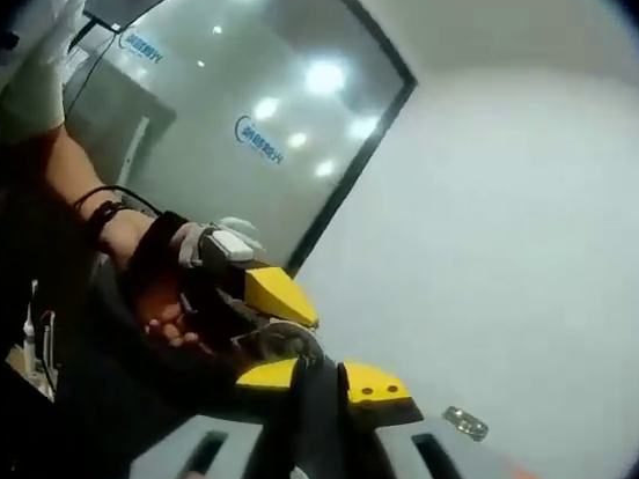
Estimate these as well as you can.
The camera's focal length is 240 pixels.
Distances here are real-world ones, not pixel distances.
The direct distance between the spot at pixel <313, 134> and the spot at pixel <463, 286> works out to 84.4 centimeters.
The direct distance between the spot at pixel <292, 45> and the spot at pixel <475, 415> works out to 144.5 centimeters.
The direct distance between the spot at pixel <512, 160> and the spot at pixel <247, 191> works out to 100.6 centimeters.
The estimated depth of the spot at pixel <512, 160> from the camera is 63.8 centimeters.
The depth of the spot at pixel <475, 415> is 37.5 centimeters.
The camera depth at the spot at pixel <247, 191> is 90.8 centimeters.
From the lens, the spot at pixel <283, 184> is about 98.9 centimeters away.
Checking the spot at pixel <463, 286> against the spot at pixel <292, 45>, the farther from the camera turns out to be the spot at pixel <292, 45>.
